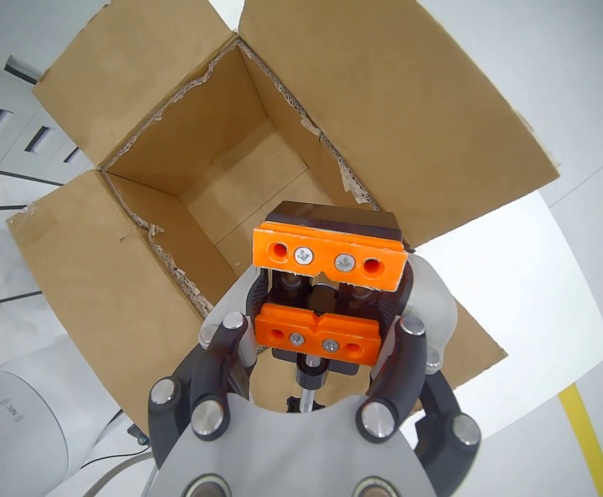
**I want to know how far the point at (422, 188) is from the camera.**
18.9 cm.

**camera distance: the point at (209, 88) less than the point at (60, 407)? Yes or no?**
Yes.

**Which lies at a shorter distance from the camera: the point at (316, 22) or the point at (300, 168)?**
The point at (316, 22).

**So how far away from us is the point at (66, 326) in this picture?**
23.5 cm.

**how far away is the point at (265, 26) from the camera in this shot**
21.0 cm.

